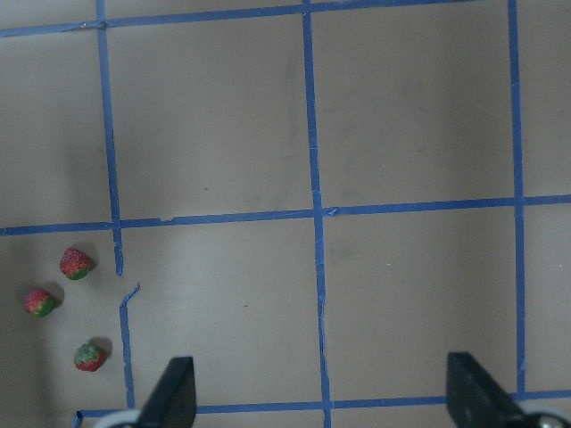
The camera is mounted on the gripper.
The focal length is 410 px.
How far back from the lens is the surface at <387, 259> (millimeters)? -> about 495 millimeters
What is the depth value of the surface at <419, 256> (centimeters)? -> about 49 centimeters
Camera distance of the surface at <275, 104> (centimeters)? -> about 49 centimeters
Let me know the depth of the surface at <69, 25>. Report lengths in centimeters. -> about 49 centimeters
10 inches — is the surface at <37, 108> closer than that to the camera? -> no
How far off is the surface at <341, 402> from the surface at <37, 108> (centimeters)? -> about 51 centimeters
